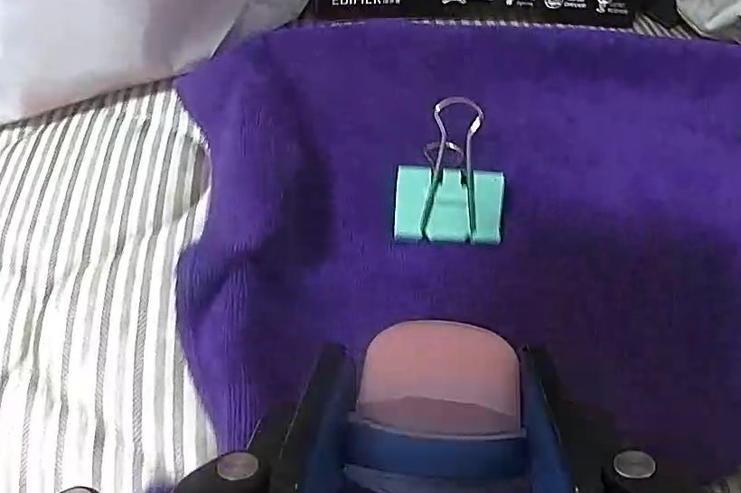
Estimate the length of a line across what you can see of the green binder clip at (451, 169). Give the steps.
Physical size ~ 3.3 cm
Edges: (398, 167), (486, 171)
Size in pixels = sqrt((486 - 398)**2 + (171 - 167)**2) = 88 px
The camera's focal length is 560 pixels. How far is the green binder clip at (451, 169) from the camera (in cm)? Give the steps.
Depth = focal length * physical size / size in pixels = 560 * 3.3 / 88 = 21.0 cm
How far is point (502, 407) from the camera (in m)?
0.103
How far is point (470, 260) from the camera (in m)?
0.212
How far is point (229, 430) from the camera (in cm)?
13.3
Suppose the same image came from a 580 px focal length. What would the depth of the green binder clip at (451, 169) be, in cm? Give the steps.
Depth = focal length * physical size / size in pixels = 580 * 3.3 / 88 = 21.8 cm
